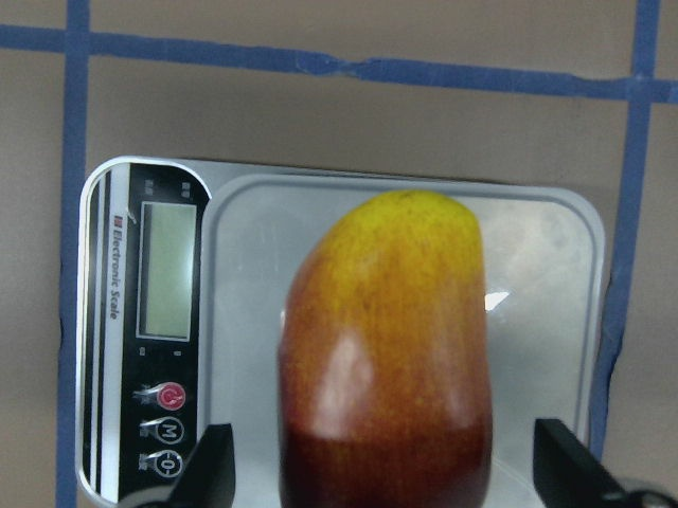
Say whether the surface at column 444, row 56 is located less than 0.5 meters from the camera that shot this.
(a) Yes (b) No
(a)
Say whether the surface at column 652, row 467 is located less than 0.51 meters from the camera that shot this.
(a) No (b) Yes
(b)
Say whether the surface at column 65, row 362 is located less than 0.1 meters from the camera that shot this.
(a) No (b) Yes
(a)
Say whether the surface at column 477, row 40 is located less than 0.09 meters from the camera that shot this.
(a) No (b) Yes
(a)
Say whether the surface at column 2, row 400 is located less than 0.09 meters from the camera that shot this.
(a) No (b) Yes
(a)
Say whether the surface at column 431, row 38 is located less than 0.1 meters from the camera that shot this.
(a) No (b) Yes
(a)
